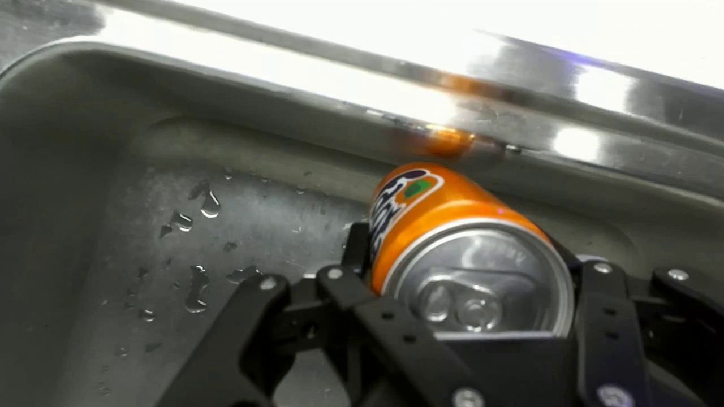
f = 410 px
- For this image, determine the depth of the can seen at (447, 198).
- 0.140 m
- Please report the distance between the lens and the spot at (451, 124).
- 0.166 m
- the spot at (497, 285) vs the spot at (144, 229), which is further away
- the spot at (144, 229)
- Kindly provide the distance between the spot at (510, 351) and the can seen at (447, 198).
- 0.060 m
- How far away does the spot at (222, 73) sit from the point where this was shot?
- 0.170 m
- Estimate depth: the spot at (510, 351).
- 0.090 m
